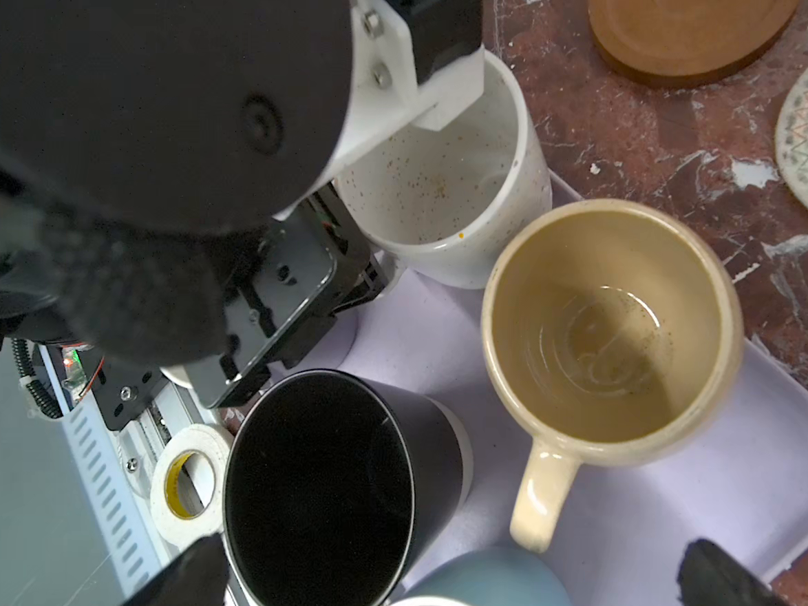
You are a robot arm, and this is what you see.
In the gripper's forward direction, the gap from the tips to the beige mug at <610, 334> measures 141 millimetres.
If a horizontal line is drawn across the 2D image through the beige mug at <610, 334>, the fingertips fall below it.
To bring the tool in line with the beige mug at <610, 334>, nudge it right.
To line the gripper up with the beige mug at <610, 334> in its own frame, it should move 81 millimetres right and 35 millimetres down.
